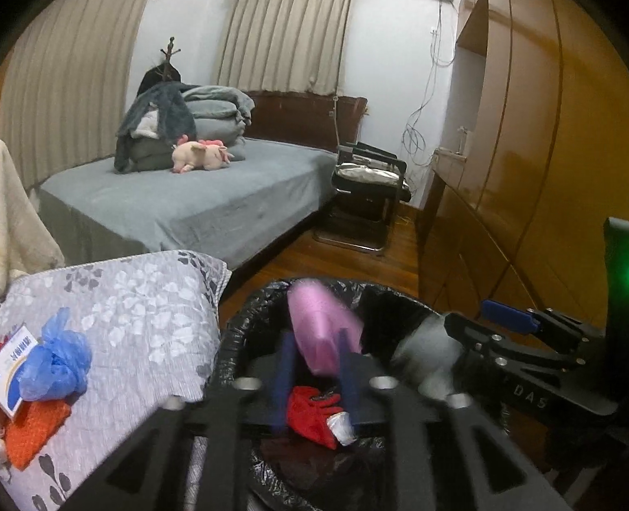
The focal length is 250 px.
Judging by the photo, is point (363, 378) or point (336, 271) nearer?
point (363, 378)

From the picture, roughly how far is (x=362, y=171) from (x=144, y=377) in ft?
4.73

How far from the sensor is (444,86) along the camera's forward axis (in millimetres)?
1672

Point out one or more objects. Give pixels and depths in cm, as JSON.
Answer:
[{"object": "grey bed", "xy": [184, 202], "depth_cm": 68.0}, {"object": "black-lined bin", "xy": [249, 320], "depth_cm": 24.7}, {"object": "pink mask", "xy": [322, 332], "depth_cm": 11.1}]

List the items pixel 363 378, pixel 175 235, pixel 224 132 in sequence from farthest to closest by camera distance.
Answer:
pixel 224 132, pixel 175 235, pixel 363 378

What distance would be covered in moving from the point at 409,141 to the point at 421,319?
2.14 meters

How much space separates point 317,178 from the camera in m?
1.58

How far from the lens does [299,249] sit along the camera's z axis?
147.3 cm

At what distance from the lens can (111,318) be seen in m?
0.23

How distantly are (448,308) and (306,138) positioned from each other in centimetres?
202.1

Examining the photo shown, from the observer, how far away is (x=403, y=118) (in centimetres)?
192.8

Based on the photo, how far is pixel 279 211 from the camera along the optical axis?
1200mm

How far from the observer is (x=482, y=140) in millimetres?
748

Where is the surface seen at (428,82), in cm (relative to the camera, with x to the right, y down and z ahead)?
(103.6, -160.3, 170.4)

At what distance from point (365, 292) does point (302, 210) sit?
1151 millimetres

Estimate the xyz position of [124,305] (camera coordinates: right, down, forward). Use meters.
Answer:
(-0.254, 0.063, 0.259)

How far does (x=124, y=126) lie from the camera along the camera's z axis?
3.010 feet

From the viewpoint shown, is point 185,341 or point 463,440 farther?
point 185,341
